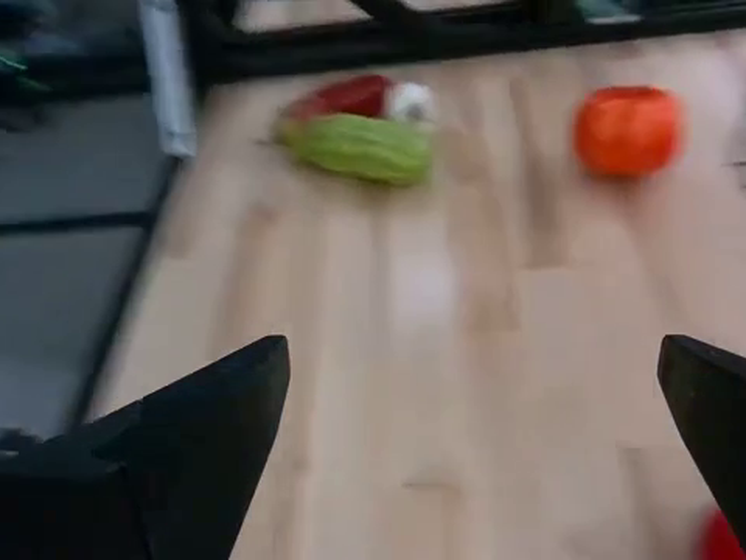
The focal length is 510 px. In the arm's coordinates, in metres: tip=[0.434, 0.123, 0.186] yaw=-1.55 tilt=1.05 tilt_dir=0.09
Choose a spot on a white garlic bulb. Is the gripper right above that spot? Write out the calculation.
White garlic bulb: pixel (407, 103)
Where the gripper would land: (504, 551)
Gap right in the picture ≈ -0.054 m
Gap up in the picture ≈ 0.323 m
Picture right, in the arm's axes = (cos(yaw), sin(yaw)) = (cos(-1.55), sin(-1.55)) = (0.021, -1.000)
Picture up, in the arm's axes = (-sin(yaw), cos(yaw)) = (1.000, 0.021)
Move = gap right * picture right + gap up * picture up = -0.054 * (0.021, -1.000) + 0.323 * (1.000, 0.021) = (0.322, 0.061) m
New position = tip + move = (0.434, 0.123) + (0.322, 0.061) = (0.756, 0.184) m
Length of the move = sqrt(0.322^2 + 0.061^2) = 0.328 m
Lined up (within 0.02 m)? 0.328 >= 0.02, so no
